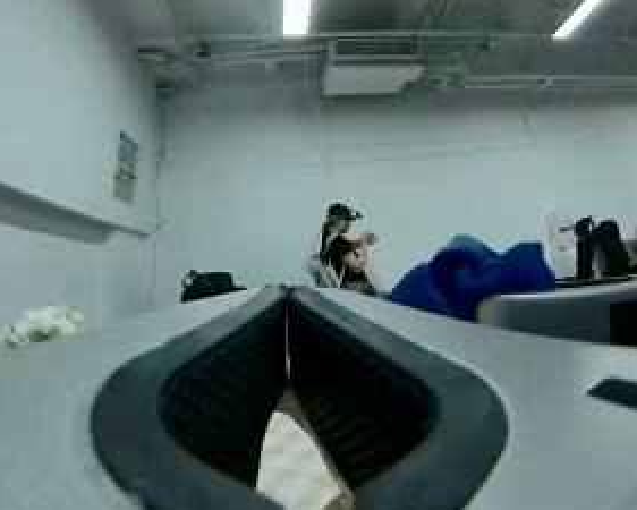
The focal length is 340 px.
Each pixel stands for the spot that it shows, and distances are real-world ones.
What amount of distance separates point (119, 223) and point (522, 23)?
4.903 m

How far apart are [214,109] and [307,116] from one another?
3.313 feet

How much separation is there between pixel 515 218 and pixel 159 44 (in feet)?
13.341

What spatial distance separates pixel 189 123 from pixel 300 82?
1307mm

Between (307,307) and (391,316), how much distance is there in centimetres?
2.6

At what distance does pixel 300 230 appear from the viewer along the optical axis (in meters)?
3.356

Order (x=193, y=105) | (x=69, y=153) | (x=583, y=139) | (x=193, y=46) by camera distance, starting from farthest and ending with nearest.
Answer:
(x=583, y=139)
(x=193, y=105)
(x=193, y=46)
(x=69, y=153)

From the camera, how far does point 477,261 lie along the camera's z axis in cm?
18.8

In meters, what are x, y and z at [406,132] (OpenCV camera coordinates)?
(0.992, -1.277, 3.531)

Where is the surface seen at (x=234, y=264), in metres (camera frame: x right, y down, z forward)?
(-0.778, 0.106, 3.260)

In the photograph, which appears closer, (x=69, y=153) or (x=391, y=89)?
(x=69, y=153)

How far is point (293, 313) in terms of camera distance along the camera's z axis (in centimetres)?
11.9

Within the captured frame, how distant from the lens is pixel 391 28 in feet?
9.886

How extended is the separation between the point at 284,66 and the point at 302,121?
27.67 inches

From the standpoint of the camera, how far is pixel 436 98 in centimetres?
359.8

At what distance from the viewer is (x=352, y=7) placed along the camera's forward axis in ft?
8.658

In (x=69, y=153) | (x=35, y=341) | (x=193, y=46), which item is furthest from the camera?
(x=193, y=46)

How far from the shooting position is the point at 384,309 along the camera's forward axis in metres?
0.109

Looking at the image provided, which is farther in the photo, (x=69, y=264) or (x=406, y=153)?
(x=406, y=153)

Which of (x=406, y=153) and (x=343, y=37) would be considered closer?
(x=343, y=37)

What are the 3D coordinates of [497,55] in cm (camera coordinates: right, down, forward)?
(225.8, -221.1, 341.7)

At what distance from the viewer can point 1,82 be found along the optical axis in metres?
1.007

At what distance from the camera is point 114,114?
2179 mm
